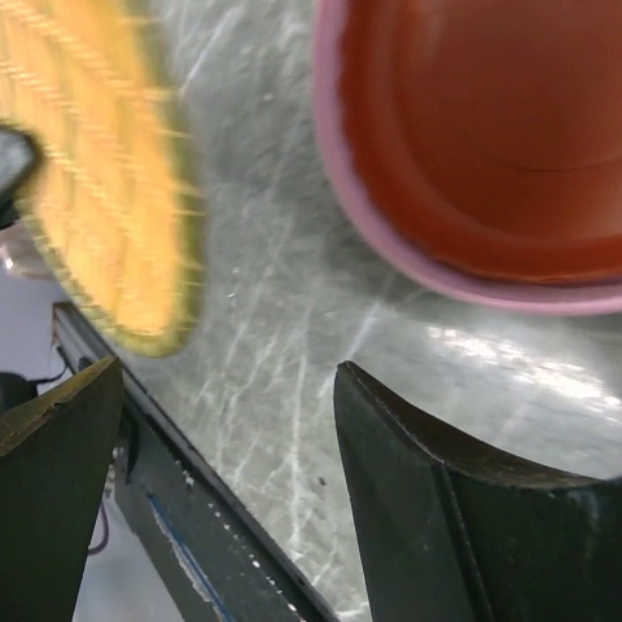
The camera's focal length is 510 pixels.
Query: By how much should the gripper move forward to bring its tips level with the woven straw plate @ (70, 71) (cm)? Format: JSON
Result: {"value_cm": 10.0}
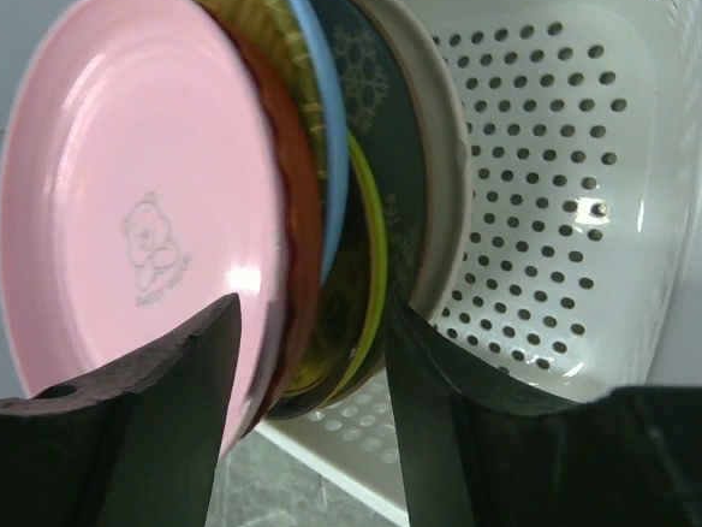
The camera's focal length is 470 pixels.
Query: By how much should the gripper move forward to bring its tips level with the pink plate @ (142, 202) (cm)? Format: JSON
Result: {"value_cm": 6.6}
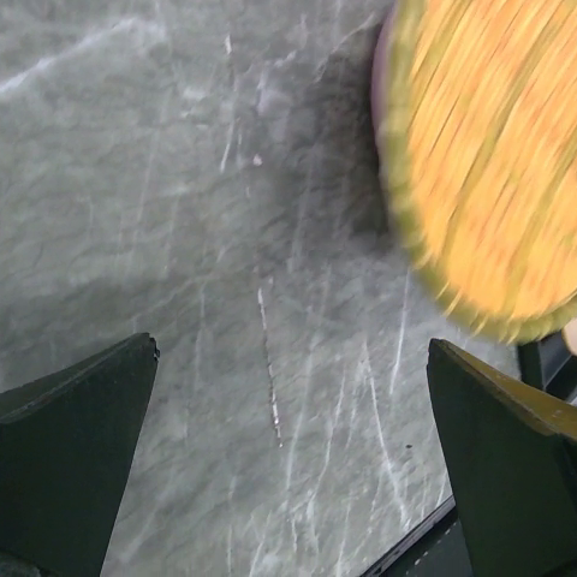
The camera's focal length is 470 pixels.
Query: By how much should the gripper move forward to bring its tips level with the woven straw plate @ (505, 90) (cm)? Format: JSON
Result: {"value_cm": 8.1}
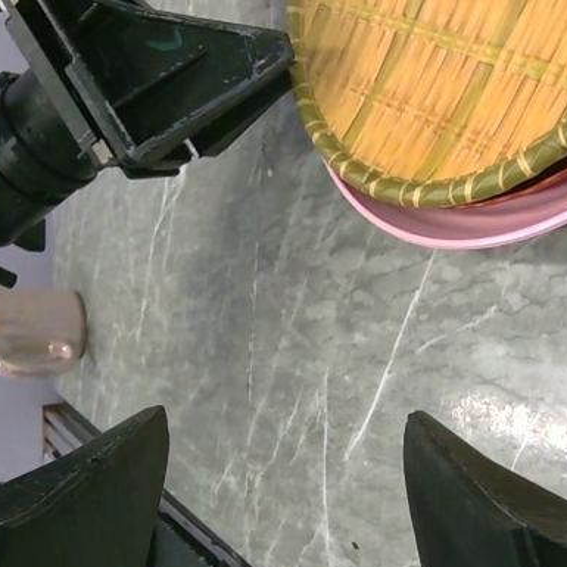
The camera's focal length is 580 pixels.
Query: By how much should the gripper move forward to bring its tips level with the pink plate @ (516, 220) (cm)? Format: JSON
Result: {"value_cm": 7.5}
